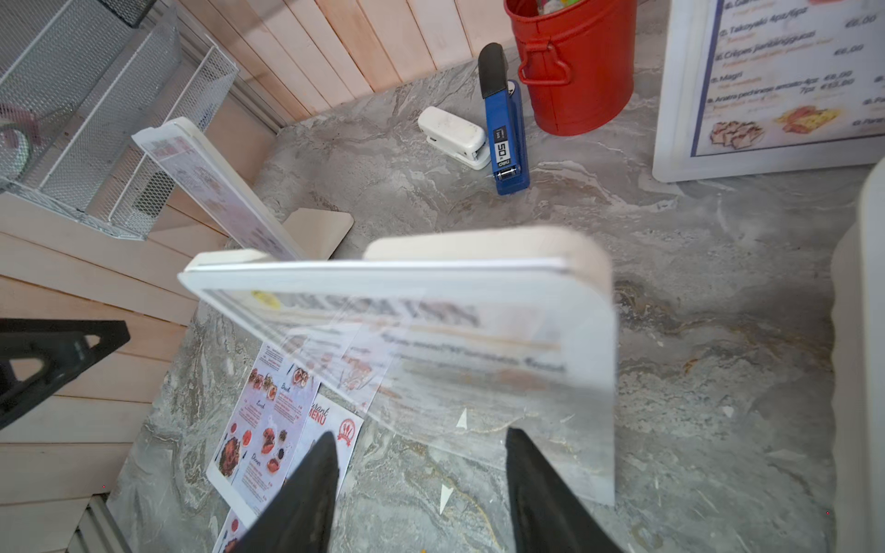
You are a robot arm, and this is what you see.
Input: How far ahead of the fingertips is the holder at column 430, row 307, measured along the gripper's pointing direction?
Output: 0.5 cm
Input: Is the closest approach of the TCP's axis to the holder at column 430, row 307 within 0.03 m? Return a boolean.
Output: false
